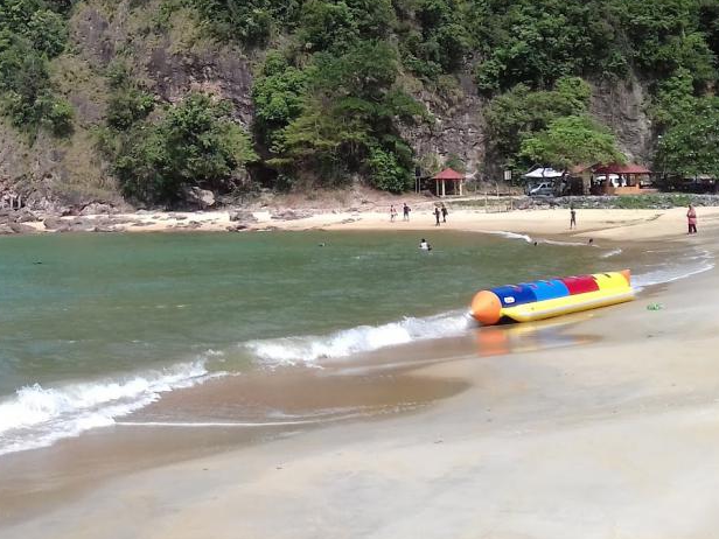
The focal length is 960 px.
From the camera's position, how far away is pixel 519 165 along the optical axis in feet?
227

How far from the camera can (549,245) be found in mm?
41551

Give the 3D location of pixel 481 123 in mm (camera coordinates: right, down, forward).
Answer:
(8659, -10642, 71327)

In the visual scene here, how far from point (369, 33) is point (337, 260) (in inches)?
1424

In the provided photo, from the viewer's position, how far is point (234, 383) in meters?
14.5

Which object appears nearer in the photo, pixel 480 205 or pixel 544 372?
pixel 544 372

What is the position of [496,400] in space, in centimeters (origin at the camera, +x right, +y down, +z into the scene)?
(156, 152, 1187)

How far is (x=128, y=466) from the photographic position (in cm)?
967

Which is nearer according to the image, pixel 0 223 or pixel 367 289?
pixel 367 289

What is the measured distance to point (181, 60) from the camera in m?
68.9

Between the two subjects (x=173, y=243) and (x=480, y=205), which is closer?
(x=173, y=243)

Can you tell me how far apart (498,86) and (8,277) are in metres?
45.0

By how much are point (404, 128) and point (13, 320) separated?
4894 cm

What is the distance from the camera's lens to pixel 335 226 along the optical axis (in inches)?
2317

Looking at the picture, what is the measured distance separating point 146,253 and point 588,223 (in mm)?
22402

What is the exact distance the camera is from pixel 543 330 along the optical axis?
61.6 feet

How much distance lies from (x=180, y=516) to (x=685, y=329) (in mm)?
10962

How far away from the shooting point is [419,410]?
11.7 meters

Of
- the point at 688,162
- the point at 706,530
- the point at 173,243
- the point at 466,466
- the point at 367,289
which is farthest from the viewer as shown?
the point at 688,162

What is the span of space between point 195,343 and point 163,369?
9.47ft

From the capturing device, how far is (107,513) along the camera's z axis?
7.91 metres

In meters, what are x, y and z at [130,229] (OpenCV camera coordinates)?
(-15.24, -2.62, 62.86)

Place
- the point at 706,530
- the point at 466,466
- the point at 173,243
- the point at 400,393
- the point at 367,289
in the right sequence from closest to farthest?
1. the point at 706,530
2. the point at 466,466
3. the point at 400,393
4. the point at 367,289
5. the point at 173,243
